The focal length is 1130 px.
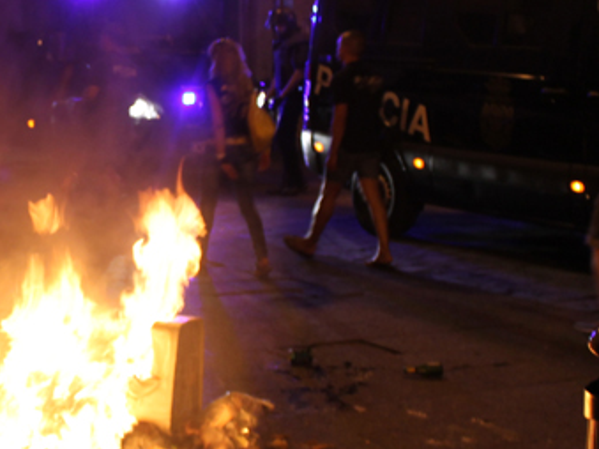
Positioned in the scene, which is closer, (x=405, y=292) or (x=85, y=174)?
(x=405, y=292)

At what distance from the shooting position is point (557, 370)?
6.85 metres

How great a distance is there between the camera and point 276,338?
7316 mm

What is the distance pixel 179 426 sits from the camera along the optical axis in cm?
505

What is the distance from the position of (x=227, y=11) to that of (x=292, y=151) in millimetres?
9057

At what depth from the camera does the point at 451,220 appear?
41.1 feet

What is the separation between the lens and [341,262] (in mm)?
9970

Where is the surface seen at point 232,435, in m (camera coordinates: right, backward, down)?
(-0.30, -5.09, 0.96)

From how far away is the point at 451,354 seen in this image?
23.4ft

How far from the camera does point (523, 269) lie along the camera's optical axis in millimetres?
9911

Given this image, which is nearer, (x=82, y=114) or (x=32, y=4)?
(x=82, y=114)

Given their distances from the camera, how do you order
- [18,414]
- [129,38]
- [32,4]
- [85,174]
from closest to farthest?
[18,414] < [85,174] < [129,38] < [32,4]

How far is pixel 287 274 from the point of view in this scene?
934 centimetres

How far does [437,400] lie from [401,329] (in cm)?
149

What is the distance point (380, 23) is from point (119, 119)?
5.83 metres

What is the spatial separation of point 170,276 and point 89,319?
0.93 m

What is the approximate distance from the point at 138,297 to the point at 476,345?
8.03ft

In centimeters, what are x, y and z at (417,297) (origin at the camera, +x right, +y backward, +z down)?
(90, -868, 56)

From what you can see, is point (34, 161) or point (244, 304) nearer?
point (244, 304)

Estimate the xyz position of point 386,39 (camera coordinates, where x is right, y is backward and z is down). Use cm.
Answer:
(83, -1094, -177)

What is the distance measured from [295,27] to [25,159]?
4635 millimetres

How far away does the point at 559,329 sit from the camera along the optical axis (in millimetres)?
7841

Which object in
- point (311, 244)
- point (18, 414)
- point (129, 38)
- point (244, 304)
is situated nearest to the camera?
point (18, 414)
